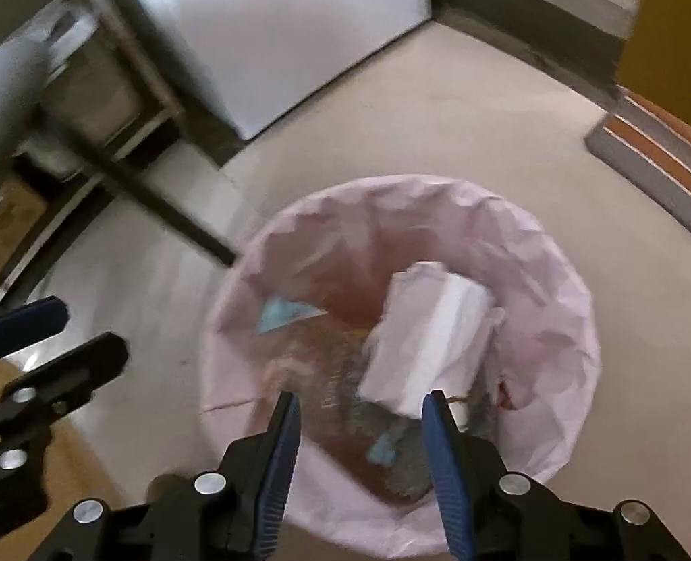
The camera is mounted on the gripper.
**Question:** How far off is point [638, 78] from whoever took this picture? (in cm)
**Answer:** The depth of point [638, 78] is 48.6 cm.

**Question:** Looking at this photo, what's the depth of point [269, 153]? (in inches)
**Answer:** From where the picture was taken, point [269, 153] is about 28.0 in away.

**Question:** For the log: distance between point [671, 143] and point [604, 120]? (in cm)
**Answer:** The Euclidean distance from point [671, 143] to point [604, 120] measures 14.3 cm.

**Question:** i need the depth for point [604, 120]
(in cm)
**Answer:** The estimated depth of point [604, 120] from the camera is 61.1 cm.

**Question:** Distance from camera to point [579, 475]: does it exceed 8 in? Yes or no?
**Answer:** Yes

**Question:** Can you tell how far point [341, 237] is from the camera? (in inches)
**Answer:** The z-distance from the camera to point [341, 237] is 13.6 in.

